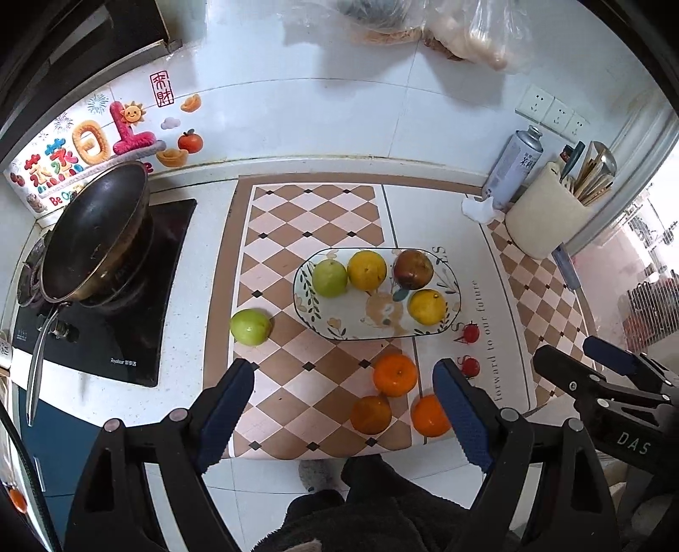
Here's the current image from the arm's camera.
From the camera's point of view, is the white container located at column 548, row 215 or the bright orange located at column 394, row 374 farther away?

the white container

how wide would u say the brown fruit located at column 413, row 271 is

about 6.3 centimeters

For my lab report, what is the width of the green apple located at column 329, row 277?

about 5.2 centimeters

